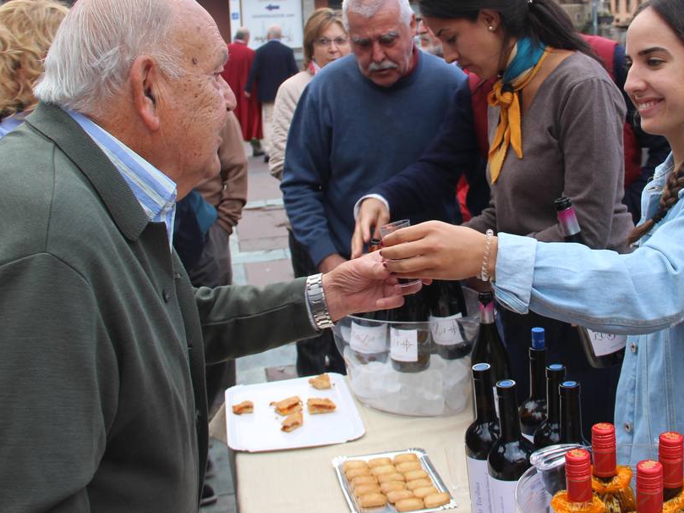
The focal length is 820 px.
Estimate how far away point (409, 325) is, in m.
2.332
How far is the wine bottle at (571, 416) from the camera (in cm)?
161.0
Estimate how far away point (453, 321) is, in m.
2.328
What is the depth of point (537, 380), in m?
1.864
